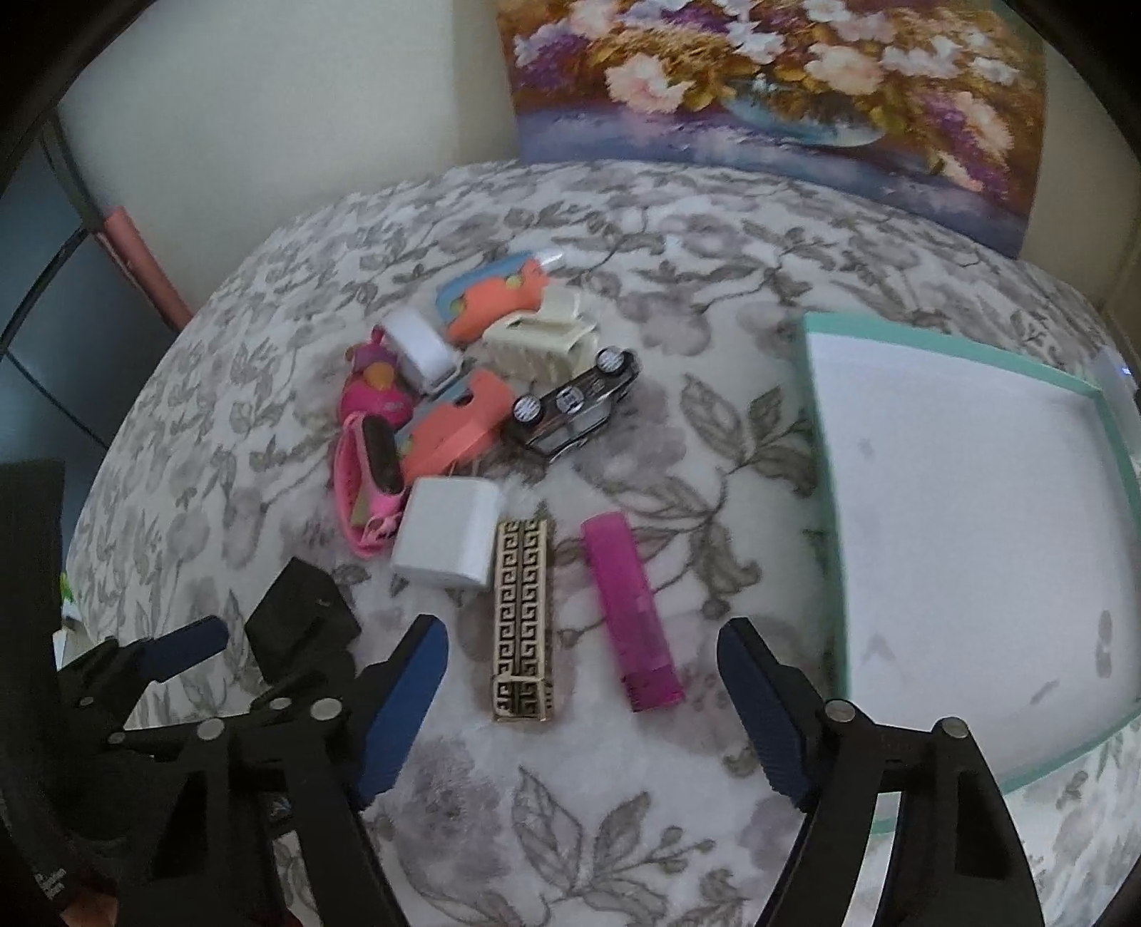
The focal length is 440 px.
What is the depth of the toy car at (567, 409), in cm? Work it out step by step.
Real span ≈ 6.6 cm
Opposite edges: (512, 443), (639, 367)
Span in the image = √((639 - 512)² + (443 - 367)²) = 148 px
Distance = focal length · real span / span in the image = 440 · 6.6 / 148 = 19.6 cm
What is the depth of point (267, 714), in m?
0.071
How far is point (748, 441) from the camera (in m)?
0.193
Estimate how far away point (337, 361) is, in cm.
27.3
